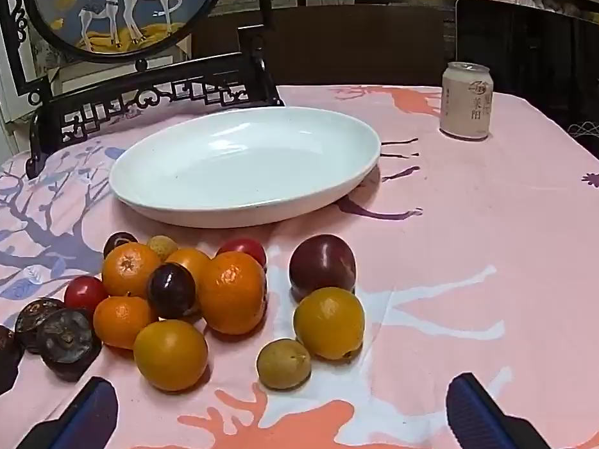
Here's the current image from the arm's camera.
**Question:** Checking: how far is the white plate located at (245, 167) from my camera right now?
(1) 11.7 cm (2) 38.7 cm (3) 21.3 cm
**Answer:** (2)

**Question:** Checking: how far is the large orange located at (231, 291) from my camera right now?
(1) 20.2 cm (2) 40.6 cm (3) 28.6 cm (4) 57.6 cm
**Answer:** (1)

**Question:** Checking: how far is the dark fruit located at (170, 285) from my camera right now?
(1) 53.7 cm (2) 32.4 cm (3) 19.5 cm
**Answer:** (3)

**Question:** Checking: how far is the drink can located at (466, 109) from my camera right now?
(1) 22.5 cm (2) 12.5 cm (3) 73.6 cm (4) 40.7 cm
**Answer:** (4)

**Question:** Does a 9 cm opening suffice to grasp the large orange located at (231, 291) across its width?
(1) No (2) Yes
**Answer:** (2)

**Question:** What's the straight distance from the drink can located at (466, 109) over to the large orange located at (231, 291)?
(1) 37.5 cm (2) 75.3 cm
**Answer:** (1)

